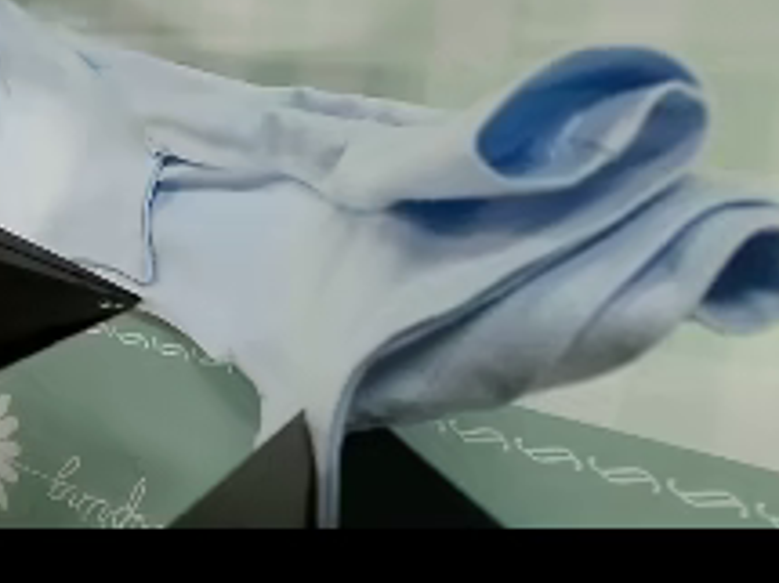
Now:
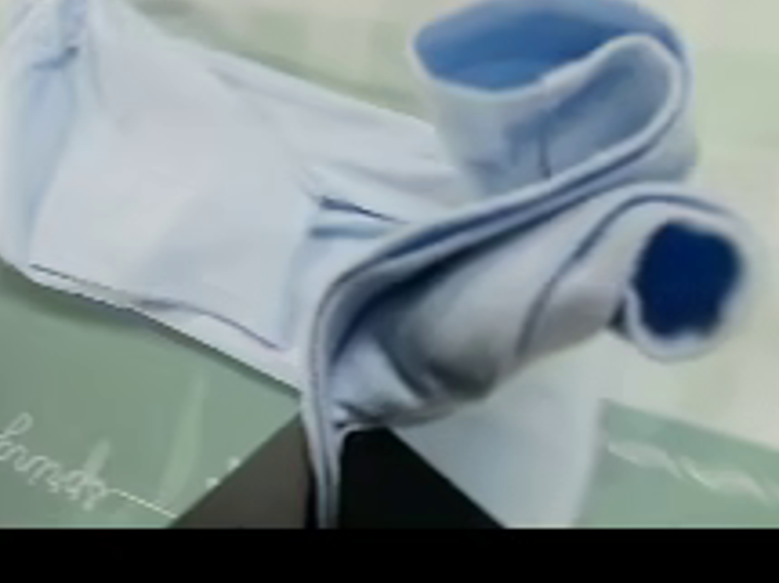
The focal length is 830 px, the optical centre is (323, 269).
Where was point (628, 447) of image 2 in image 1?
[602, 463]
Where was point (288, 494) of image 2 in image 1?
on the gripper
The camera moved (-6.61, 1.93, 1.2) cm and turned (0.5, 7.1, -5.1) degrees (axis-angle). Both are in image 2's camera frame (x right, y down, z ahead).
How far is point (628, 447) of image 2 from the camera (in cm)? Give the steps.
Match in image 1: (602, 463)
Lens distortion: small
Corrected for the turn = (602, 463) rotated by (-0.5, -7.1, 5.1) degrees = (474, 483)
Parallax in x = 474 - 628 = -154 px
Pixels from centre = 474 - 323 = 151 px
Depth = (focal length * move right - pixels from centre * move ahead) / parallax = (830 * (-6.61) - 151 * 1.2) / (-154) = (-5486.3 - 181.2) / (-154) = -5667.5 / (-154) = 36.8 cm
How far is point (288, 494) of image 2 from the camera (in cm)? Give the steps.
Match in image 1: it moves with the camera, so can't triangulate
Depth ~ 14.4 cm
